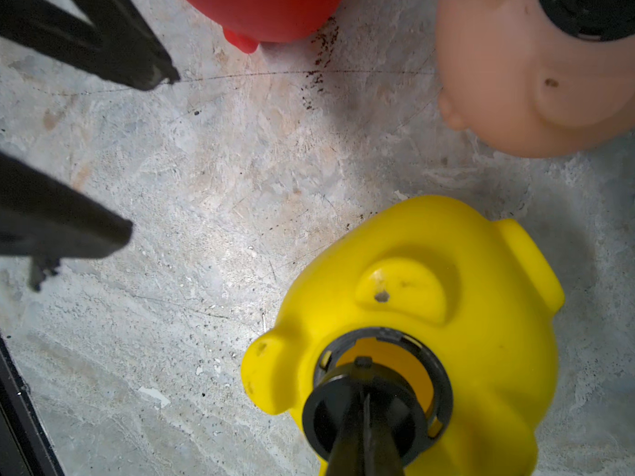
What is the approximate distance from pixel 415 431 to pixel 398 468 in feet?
0.071

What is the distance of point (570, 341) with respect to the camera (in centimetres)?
16.7

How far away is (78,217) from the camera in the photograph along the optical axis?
0.238 ft

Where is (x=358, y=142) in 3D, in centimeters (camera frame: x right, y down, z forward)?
(2.7, -5.5, 19.0)

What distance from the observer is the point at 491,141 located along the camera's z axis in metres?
0.132

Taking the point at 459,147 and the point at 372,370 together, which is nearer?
the point at 372,370

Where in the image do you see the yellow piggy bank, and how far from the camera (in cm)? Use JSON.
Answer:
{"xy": [490, 350], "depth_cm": 9.0}

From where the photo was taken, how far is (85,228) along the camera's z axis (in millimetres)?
74

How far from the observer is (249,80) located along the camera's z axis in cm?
20.2

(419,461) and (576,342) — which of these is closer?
(419,461)

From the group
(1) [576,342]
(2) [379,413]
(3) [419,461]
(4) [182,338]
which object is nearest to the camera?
(2) [379,413]

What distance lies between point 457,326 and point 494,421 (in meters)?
0.030

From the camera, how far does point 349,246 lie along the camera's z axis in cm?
11.0

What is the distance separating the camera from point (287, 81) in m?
0.197

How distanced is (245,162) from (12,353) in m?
0.206

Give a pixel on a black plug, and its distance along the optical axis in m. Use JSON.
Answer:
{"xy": [325, 424], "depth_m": 0.094}

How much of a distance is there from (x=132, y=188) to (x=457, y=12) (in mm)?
212

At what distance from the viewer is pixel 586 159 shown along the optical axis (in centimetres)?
16.2

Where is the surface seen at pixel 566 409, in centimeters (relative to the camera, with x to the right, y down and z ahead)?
(15.3, 9.9, 16.8)
